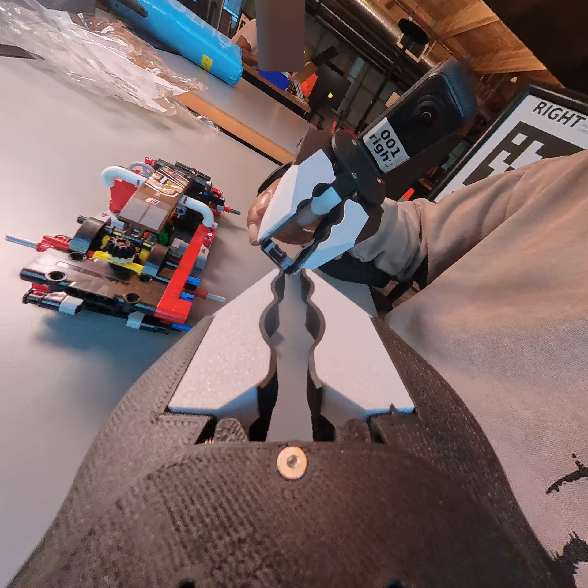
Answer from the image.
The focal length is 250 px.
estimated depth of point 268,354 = 8.0 centimetres
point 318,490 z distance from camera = 4.6 centimetres
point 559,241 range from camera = 22.3 centimetres
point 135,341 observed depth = 16.1 centimetres
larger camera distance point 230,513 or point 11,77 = point 11,77
